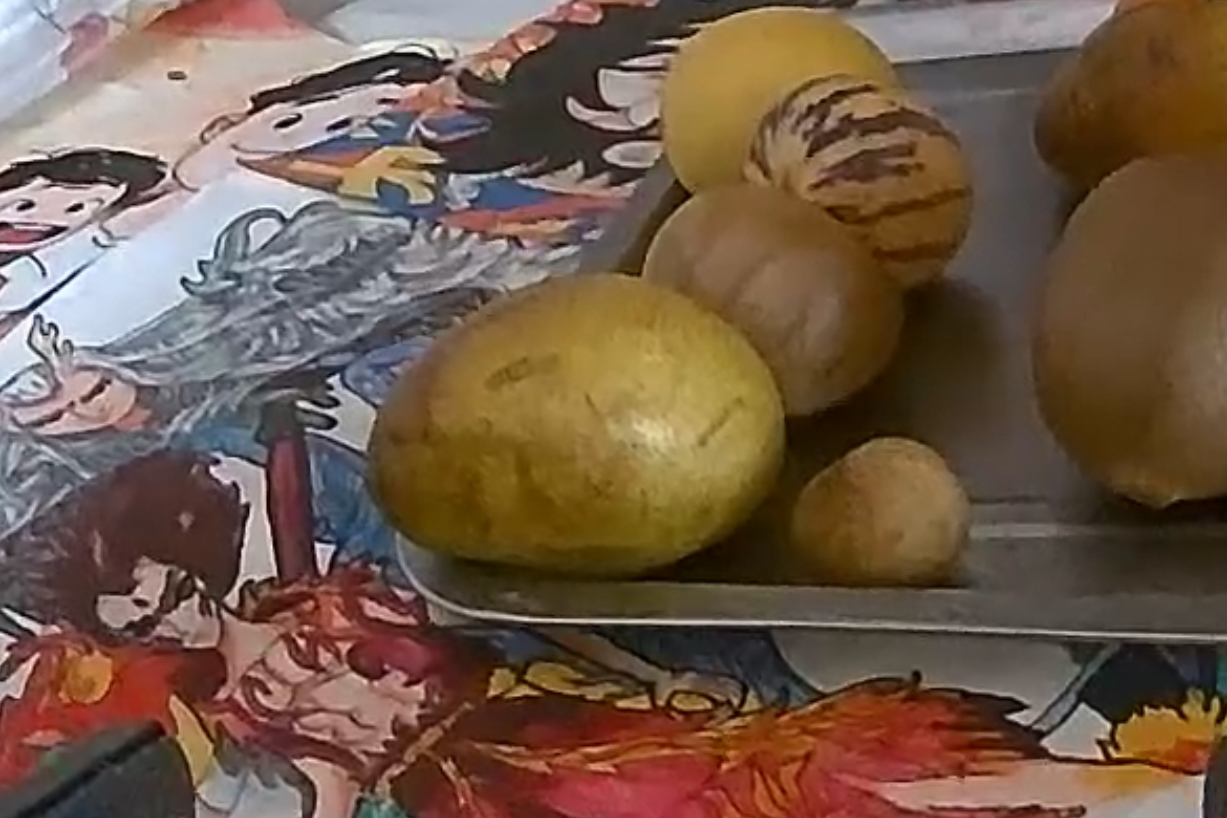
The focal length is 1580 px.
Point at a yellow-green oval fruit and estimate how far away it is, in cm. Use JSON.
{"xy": [592, 422], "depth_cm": 25.4}
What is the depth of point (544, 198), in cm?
44.3
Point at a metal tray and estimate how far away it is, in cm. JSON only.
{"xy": [1070, 556], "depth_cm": 26.3}
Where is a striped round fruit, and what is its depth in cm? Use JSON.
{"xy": [848, 149], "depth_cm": 32.4}
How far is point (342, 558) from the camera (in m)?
0.297
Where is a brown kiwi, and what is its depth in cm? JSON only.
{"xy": [1198, 290], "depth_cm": 24.9}
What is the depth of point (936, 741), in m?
0.227
